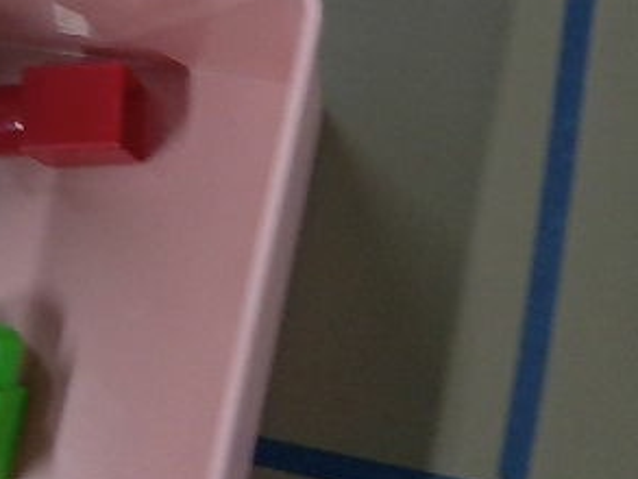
**Question:** Find a red block and give the pixel. It may not be in the frame, in which case answer "null".
**Answer:** (77, 112)

**Question:** Find out if point (262, 471) is farther than 900 millimetres from the camera
**Answer:** No

**Question:** whats closer to the camera point (305, 103) or point (290, 255)
**Answer:** Point (305, 103)

